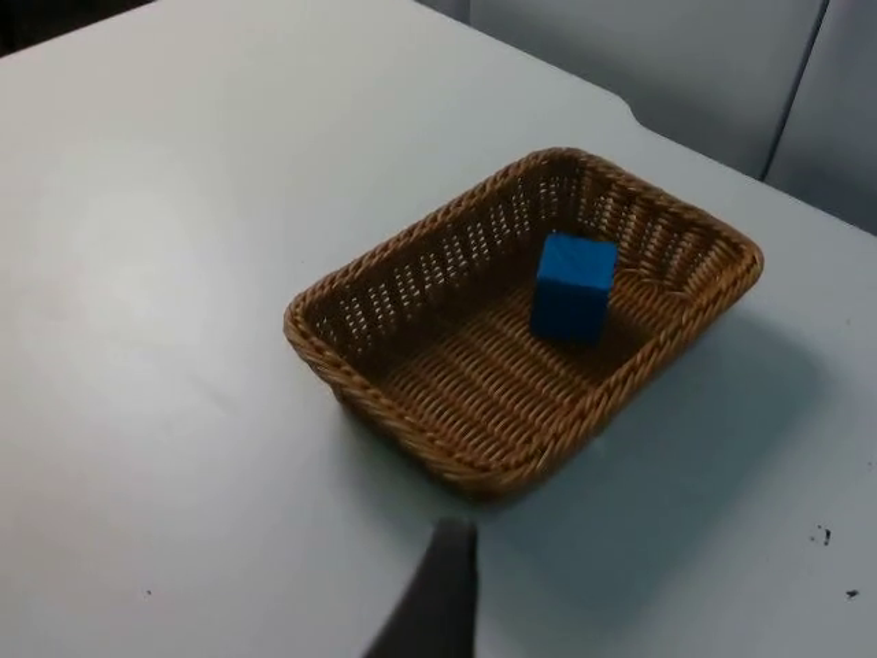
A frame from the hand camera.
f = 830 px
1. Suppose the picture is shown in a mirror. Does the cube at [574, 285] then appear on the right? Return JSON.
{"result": "no"}
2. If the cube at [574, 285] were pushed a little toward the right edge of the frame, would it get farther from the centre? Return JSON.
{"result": "yes"}
